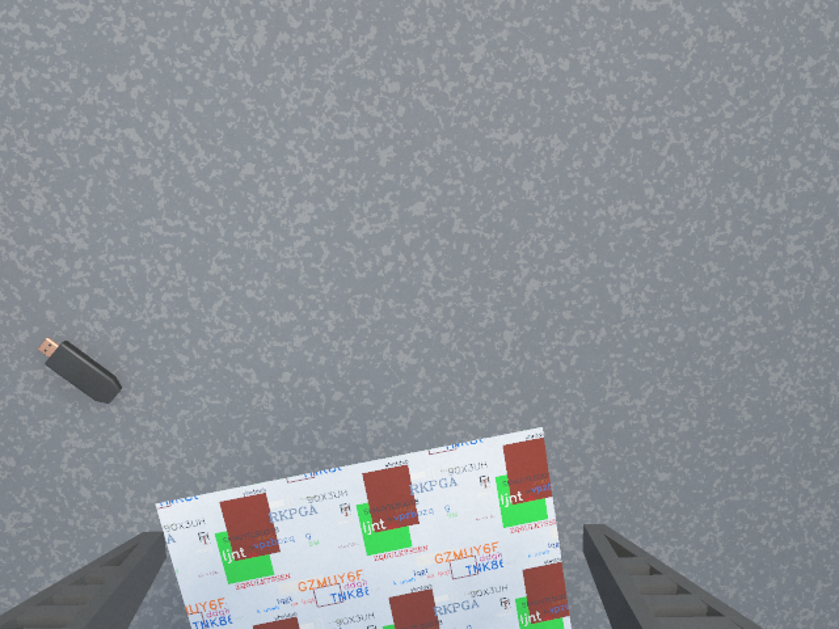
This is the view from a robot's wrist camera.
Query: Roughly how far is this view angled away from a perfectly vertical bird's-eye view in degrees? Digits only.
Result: 14
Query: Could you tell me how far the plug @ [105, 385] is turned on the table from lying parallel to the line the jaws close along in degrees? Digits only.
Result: 42
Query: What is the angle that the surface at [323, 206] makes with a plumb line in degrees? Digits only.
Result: 90
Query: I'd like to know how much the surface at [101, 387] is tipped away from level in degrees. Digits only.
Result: 2
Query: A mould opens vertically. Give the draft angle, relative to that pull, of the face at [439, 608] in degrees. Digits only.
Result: 90
